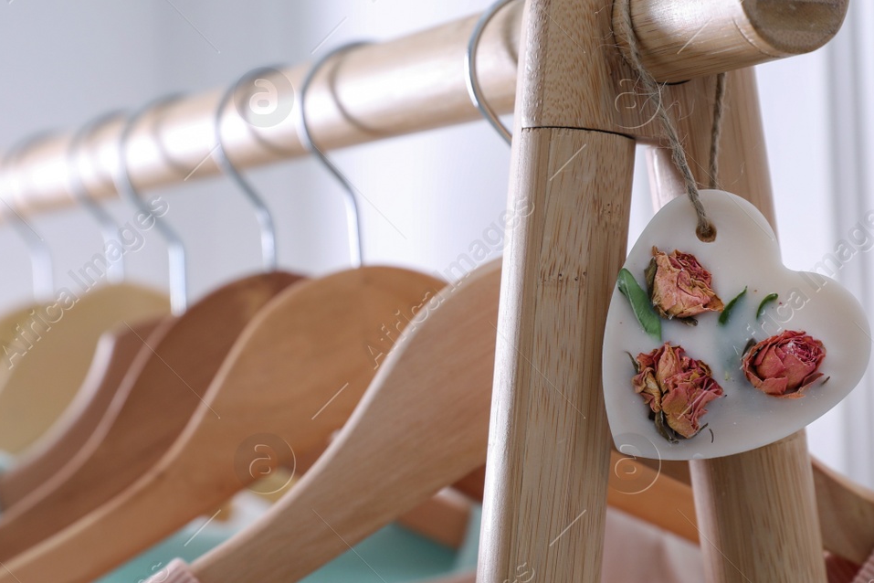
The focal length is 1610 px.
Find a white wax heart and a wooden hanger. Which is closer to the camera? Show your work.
White wax heart: at (729, 339), depth ~ 45.7 cm
Wooden hanger: at (449, 453), depth ~ 54.2 cm
Comparison: 45.7 < 54.2
Closer: white wax heart
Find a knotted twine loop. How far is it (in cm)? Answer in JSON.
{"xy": [666, 114], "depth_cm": 47.2}
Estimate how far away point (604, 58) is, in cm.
46.2
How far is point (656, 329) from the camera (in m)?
0.454
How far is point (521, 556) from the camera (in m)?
0.453
